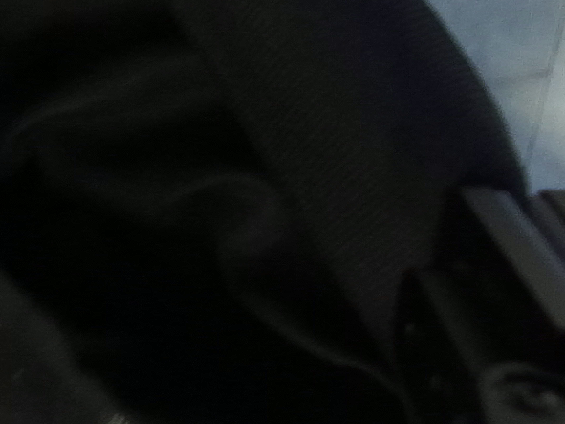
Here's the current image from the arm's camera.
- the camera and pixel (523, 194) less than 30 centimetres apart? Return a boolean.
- true
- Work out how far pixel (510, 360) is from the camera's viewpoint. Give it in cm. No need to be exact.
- Maybe 13 centimetres.
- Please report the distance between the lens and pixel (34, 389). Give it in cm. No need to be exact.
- Around 30 centimetres.
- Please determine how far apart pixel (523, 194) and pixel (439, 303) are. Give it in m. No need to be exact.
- roughly 0.03 metres
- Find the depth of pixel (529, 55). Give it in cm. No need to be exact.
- Somewhere near 25 centimetres.
